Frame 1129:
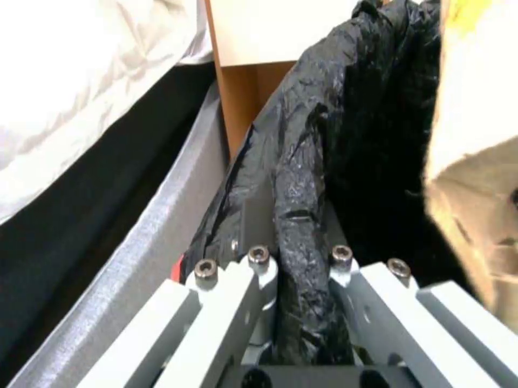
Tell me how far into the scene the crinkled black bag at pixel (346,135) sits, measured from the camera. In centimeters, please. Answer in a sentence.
Its depth is about 14.2 cm.

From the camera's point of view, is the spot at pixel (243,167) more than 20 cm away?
No.

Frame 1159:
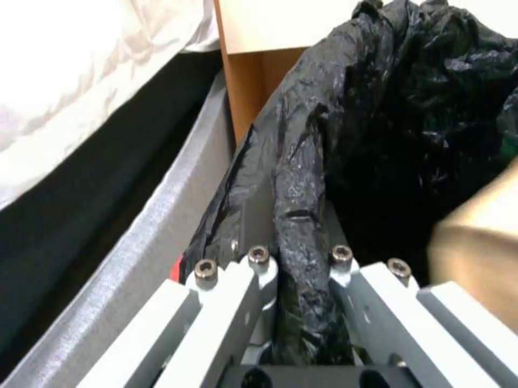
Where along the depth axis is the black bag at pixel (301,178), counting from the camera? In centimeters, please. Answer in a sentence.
Its depth is about 10.3 cm.

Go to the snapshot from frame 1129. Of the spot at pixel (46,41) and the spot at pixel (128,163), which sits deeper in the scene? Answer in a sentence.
The farther one is the spot at pixel (128,163).

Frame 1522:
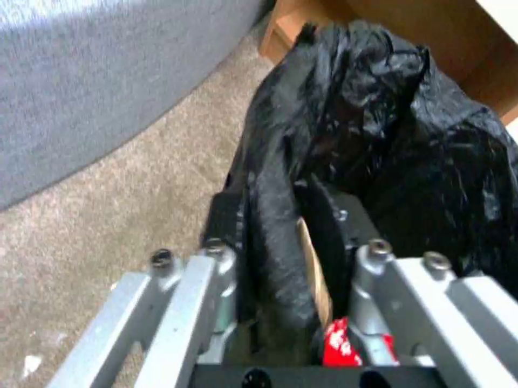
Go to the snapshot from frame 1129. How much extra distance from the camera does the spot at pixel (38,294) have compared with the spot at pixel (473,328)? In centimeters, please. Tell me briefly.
About 29.2 cm.

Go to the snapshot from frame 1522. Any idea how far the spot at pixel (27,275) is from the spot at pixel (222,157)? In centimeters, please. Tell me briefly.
27.6 cm or so.

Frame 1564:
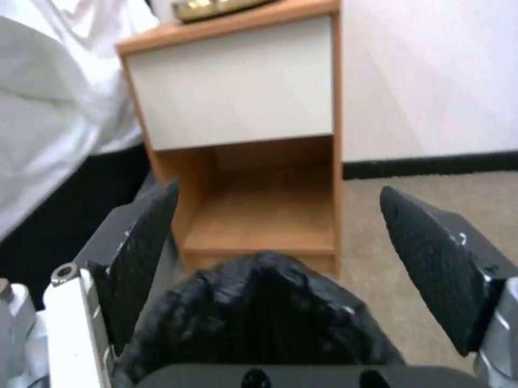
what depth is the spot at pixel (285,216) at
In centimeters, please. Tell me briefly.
Looks like 67.6 cm.

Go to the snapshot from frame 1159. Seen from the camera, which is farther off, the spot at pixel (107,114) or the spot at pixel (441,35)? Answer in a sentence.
The spot at pixel (107,114) is further.

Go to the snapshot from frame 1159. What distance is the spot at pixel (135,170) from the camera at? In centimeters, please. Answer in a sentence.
It's roughly 49.3 cm from the lens.

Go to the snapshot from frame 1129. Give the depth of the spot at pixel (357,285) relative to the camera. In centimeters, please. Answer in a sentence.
Its depth is about 8.3 cm.

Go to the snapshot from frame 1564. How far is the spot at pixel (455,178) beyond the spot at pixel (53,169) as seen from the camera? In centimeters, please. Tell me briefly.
Approximately 41.7 cm.

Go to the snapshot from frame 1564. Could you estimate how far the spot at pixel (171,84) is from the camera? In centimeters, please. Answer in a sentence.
The camera is 46.3 cm from the spot at pixel (171,84).

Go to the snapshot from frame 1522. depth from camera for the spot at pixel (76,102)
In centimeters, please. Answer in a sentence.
It's roughly 26.8 cm from the lens.

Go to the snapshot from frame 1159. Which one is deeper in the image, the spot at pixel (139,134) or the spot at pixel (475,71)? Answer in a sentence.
The more distant is the spot at pixel (139,134).

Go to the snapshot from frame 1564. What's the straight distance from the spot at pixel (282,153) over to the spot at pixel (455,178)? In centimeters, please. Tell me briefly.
approx 51.2 cm

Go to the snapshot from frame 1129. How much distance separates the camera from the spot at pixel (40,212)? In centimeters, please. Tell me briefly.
Close to 34.9 cm.

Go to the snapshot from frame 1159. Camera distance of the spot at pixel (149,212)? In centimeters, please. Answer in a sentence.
It's about 45.6 cm away.

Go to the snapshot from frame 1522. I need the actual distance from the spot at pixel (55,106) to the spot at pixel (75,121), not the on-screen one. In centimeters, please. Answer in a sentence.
It comes to 3.0 cm.

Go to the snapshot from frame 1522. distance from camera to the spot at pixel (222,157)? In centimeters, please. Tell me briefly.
Maybe 44.7 cm.

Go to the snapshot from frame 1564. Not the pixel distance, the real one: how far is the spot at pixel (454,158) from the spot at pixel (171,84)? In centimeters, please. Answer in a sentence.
I get 79.9 cm.

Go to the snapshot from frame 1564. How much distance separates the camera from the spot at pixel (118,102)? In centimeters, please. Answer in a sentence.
That's 52.0 cm.

